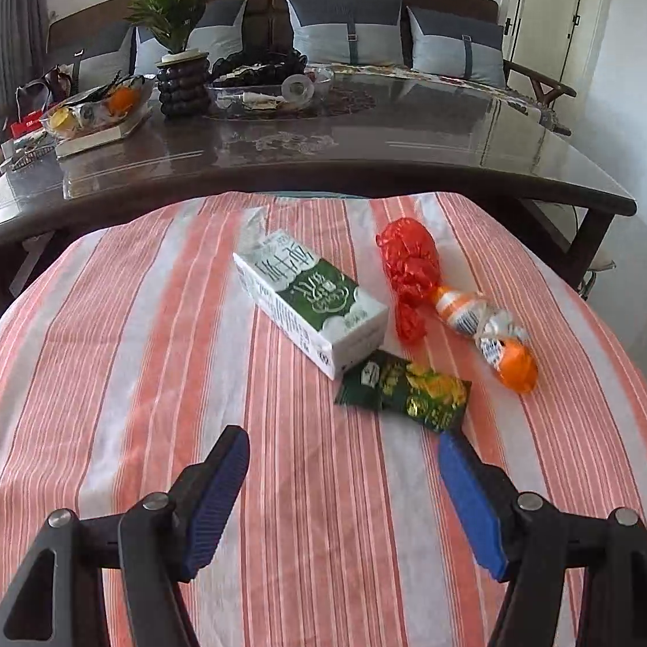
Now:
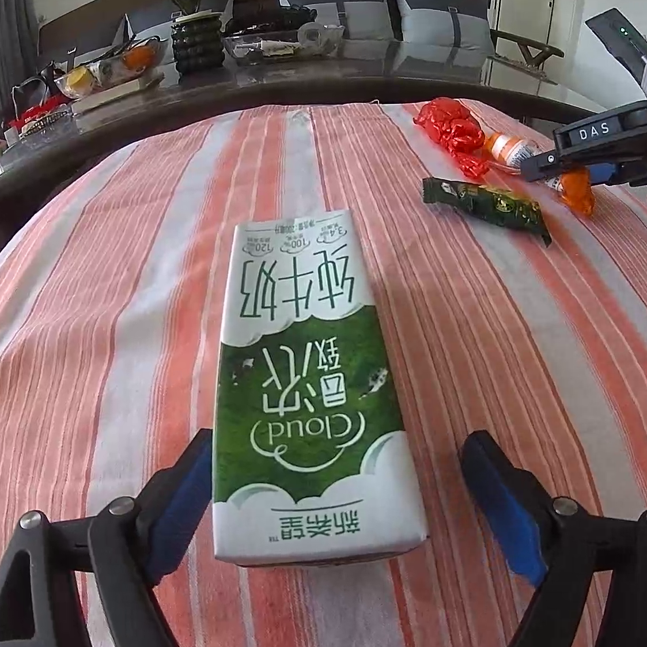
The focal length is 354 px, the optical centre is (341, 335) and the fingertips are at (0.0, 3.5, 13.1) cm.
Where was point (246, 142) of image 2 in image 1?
[195, 264]
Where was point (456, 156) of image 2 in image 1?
[399, 309]
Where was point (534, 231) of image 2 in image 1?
[444, 436]
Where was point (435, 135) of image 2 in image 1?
[387, 271]
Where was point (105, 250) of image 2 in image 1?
[64, 398]
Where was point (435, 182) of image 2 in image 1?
[353, 372]
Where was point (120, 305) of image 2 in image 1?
[79, 475]
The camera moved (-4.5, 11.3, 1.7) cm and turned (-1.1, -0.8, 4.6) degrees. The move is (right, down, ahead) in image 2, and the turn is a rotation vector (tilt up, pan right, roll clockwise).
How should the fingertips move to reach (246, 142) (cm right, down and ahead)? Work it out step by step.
Same point in image 1: (195, 264)
Lens distortion: too large to triangulate
Depth ≈ 27.2 cm
Right of the camera ≈ -8.4 cm
Down from the camera ≈ -17.1 cm
Offset = (right, down, depth) − fingertips = (-8.4, -17.1, 27.2) − (0.0, 3.5, 13.1) = (-8.4, -20.6, 14.1) cm
Between the fingers? no
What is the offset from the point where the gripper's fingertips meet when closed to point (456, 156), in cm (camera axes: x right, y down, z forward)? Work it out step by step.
Same point in image 1: (399, 309)
Lens distortion: too large to triangulate
Depth ≈ 24.4 cm
Right of the camera ≈ 9.1 cm
Down from the camera ≈ -14.1 cm
Offset = (right, down, depth) − fingertips = (9.1, -14.1, 24.4) − (0.0, 3.5, 13.1) = (9.1, -17.6, 11.3) cm
Between the fingers? no
